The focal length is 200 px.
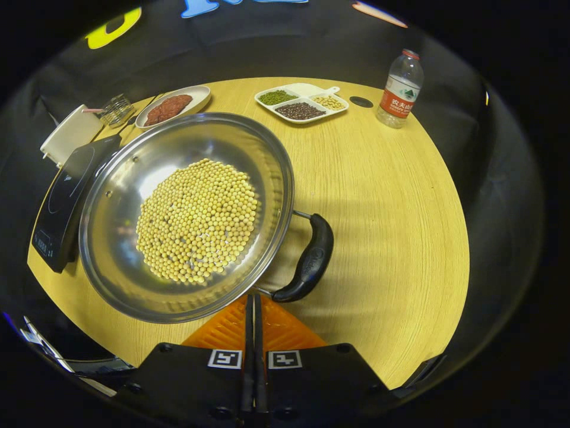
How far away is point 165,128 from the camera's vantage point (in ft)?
0.692

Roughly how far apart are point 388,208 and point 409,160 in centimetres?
13.3

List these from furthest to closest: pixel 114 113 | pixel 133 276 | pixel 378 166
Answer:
pixel 114 113, pixel 378 166, pixel 133 276

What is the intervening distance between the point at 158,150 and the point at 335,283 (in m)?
0.312

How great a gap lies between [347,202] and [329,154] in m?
0.094

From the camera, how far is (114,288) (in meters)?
0.129

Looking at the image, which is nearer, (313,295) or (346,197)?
(313,295)

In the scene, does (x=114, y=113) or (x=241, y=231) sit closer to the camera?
(x=241, y=231)

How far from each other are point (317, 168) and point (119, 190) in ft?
0.976

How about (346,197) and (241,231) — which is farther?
(346,197)

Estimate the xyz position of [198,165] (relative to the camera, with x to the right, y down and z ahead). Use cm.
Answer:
(-12.0, -8.0, 24.3)

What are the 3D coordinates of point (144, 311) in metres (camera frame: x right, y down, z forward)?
(-0.123, 0.101, 0.116)

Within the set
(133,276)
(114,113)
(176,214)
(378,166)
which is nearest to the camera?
(133,276)

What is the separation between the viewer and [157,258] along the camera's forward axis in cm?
18.9

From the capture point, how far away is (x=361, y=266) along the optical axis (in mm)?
196

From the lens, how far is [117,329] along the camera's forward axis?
0.148m

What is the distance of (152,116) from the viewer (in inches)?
13.10

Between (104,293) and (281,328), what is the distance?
185 millimetres

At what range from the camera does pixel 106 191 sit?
0.615ft

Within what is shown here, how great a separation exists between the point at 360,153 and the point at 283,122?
152 mm

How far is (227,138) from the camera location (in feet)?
0.724

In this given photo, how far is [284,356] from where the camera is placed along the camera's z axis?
60mm

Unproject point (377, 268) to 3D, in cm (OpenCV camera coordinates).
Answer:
(10.9, 6.9, 19.4)
